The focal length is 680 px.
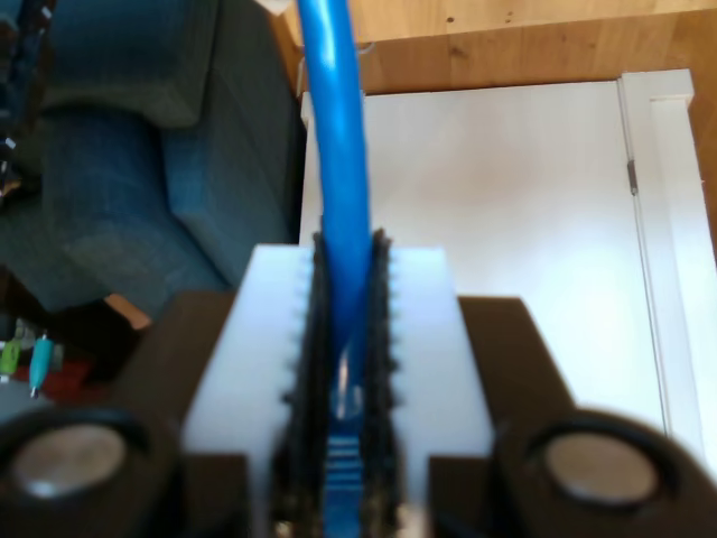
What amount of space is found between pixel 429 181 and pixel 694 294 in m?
0.648

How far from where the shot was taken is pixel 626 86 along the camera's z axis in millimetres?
1755

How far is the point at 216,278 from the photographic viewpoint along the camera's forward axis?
3.735 feet

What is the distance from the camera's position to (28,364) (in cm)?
220.6

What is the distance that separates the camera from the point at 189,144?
0.976 m

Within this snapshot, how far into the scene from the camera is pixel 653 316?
150.2 centimetres

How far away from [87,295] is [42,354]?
0.923 m

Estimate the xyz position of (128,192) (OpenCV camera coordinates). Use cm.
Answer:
(-30.4, -9.5, 87.4)

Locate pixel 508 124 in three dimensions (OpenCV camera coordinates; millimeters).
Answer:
(357, -357, 1727)

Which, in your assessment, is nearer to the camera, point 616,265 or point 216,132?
point 216,132

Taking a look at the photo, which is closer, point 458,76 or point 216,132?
point 216,132

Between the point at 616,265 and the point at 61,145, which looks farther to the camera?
the point at 616,265

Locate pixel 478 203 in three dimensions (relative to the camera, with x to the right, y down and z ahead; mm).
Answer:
(269, -151, 1636)

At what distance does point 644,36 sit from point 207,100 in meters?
1.140

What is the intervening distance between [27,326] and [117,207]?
1.393 metres

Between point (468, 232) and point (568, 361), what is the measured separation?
1.211 ft

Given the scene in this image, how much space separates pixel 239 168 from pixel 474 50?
0.807 metres

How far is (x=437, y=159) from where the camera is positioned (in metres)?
1.694

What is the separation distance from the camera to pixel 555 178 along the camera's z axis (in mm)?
1655

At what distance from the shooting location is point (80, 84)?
0.893m

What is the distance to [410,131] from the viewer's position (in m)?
1.733
